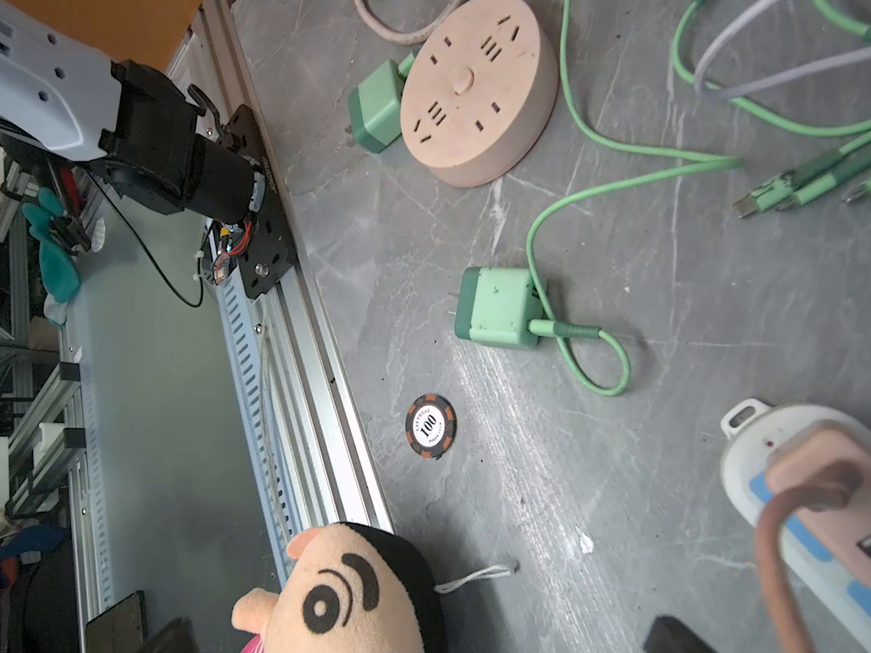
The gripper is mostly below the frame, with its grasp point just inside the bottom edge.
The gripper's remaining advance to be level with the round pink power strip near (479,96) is 256 mm.
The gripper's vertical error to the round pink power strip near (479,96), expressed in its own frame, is 110 mm up.
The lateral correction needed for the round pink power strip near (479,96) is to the right.
